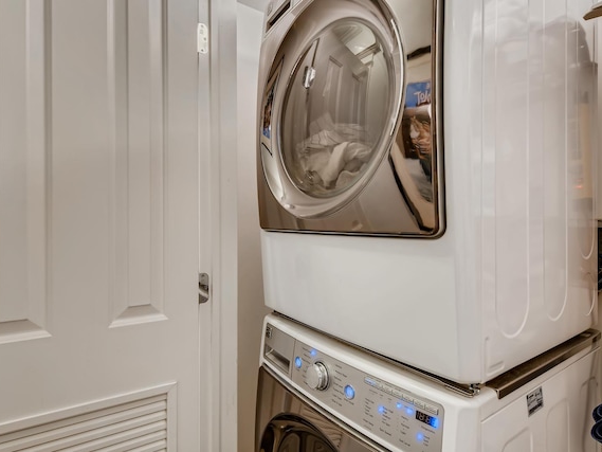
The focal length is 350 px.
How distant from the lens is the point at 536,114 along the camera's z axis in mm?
767

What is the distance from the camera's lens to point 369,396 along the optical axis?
76cm

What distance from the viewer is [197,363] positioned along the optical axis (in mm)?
1291

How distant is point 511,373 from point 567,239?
0.38 metres

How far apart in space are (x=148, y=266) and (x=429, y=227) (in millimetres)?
944

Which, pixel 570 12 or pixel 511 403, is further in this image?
pixel 570 12

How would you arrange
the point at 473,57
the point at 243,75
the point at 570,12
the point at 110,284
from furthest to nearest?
the point at 243,75
the point at 110,284
the point at 570,12
the point at 473,57

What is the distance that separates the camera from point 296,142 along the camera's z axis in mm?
1036

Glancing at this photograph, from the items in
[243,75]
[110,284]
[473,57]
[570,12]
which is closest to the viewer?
[473,57]

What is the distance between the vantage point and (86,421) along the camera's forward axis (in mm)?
1067

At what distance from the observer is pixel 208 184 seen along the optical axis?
1.31 m

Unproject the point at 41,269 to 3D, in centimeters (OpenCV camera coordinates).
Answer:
(-75, 13, 99)

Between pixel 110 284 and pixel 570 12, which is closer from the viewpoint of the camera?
pixel 570 12

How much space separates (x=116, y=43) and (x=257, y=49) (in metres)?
0.64

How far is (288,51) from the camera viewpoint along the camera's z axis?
104 centimetres

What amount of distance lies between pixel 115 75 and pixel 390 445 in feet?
4.19

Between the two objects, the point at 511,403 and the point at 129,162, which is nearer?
the point at 511,403

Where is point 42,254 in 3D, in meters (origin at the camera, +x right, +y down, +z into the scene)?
(-0.75, 0.08, 0.99)

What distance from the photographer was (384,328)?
75cm

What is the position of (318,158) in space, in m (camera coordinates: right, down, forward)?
(0.05, -0.19, 0.97)

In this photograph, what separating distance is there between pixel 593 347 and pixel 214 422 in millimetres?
1272

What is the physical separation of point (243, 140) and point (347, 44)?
74cm

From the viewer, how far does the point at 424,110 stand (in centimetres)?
63
